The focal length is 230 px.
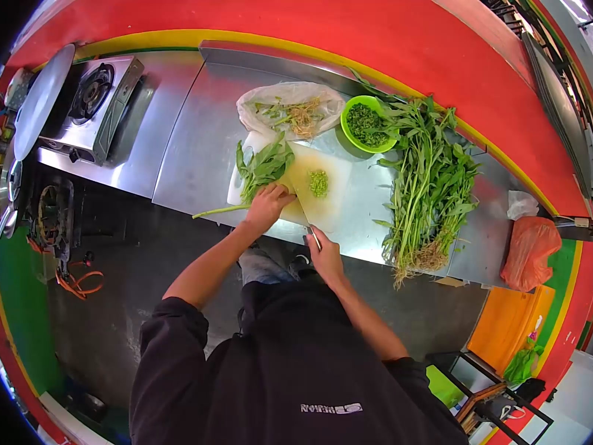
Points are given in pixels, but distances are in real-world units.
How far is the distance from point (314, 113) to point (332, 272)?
16.83 inches

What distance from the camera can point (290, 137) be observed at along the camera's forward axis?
578 millimetres

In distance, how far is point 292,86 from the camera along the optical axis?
55.0cm

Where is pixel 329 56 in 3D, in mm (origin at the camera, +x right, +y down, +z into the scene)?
(80, -446, 485)

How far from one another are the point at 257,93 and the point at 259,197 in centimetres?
29.3

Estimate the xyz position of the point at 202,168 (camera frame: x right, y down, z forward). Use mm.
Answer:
(-259, -146, 570)

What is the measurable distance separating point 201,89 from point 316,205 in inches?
19.94

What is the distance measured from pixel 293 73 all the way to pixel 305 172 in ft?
1.017

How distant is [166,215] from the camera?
118.1cm

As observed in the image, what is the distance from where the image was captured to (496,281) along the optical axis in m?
0.719

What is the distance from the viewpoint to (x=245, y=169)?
57.2 cm

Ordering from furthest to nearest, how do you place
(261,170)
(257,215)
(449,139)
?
(449,139) > (261,170) > (257,215)

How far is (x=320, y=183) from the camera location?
588 millimetres

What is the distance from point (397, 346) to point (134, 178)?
81.1 cm

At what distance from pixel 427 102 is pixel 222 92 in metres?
0.608

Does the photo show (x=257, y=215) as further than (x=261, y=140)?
No

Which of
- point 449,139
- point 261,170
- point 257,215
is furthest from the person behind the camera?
point 449,139

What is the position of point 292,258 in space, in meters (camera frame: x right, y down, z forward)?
(-0.028, 0.223, 1.393)

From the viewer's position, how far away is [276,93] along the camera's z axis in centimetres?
56.3

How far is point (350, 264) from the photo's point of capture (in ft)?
4.901

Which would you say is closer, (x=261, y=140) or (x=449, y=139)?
(x=261, y=140)

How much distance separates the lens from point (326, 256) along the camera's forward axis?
508mm
